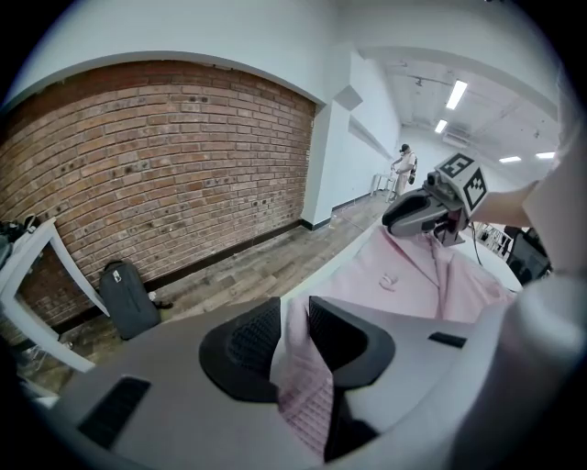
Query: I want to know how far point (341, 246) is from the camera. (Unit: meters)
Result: 1.546 m
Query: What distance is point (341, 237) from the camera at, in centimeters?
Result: 171.5 cm
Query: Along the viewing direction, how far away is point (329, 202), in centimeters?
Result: 175.6 cm
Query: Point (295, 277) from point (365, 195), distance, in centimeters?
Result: 359.2 cm
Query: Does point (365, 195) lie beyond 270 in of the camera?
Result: Nope
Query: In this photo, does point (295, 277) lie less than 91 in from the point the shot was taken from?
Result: Yep
